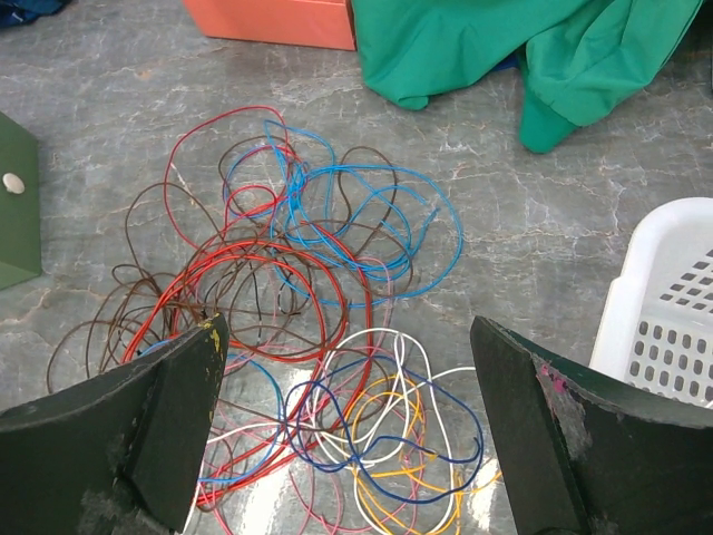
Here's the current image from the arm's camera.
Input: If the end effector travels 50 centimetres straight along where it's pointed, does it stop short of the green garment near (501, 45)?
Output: No
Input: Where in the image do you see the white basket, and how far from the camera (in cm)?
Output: (657, 323), 31.8 centimetres
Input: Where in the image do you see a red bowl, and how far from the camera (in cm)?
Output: I don't see the red bowl anywhere in the frame.
